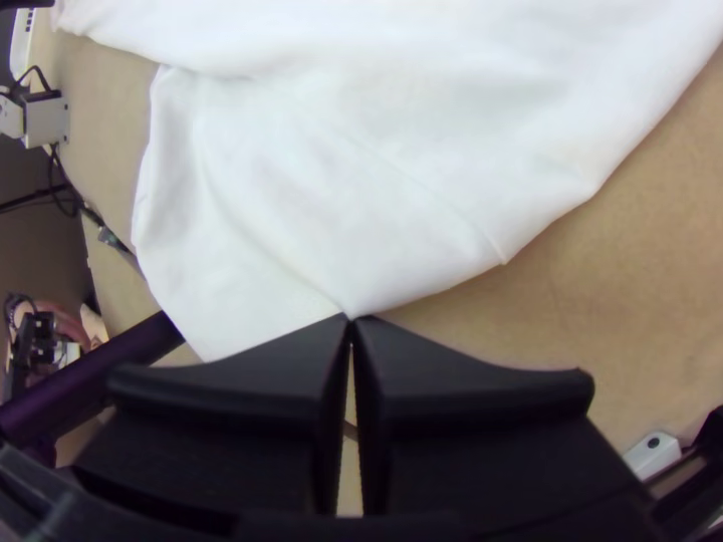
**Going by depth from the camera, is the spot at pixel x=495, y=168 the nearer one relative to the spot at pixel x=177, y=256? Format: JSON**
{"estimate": true}

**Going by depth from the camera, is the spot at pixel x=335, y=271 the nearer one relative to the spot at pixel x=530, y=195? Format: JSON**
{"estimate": false}

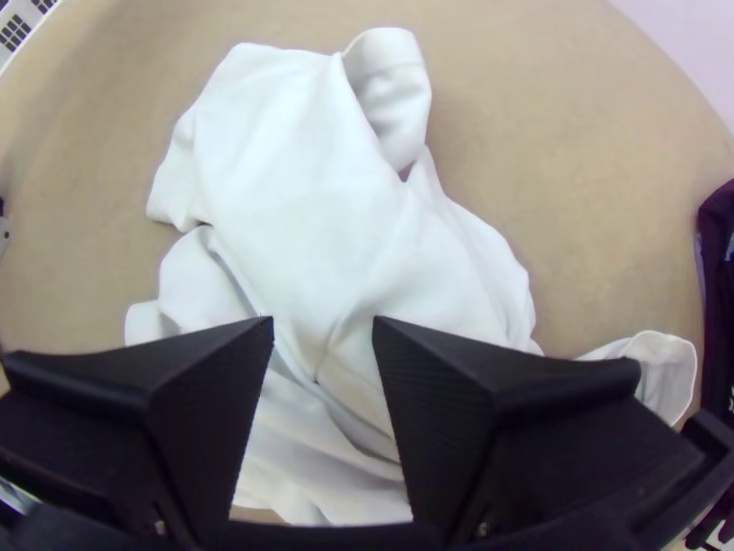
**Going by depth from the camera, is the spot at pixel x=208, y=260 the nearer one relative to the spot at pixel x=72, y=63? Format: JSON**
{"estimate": true}

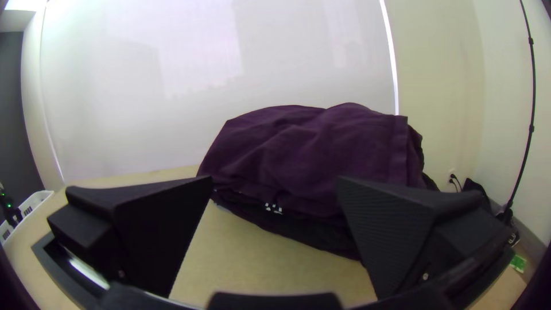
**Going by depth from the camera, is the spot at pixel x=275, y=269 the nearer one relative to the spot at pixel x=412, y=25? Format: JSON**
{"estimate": true}

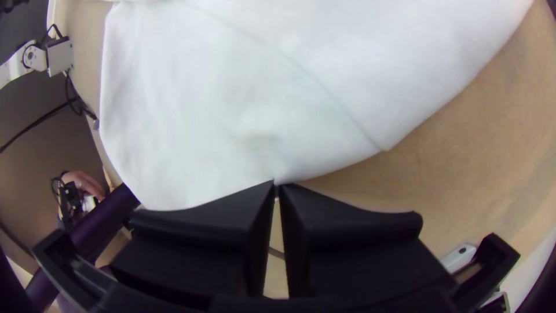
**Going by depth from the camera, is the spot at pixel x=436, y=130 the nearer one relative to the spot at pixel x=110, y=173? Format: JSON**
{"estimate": true}

